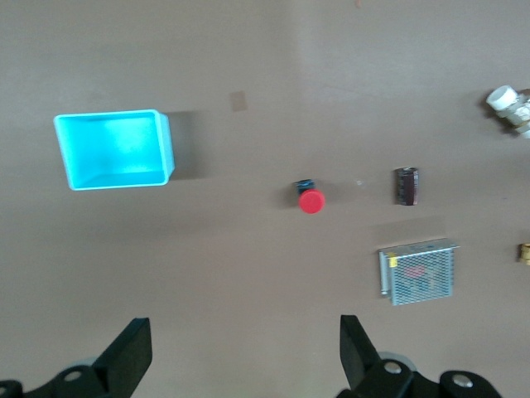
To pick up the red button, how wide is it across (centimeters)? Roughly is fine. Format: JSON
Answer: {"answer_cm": 4}
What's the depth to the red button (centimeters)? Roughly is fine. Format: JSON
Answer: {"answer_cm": 50}
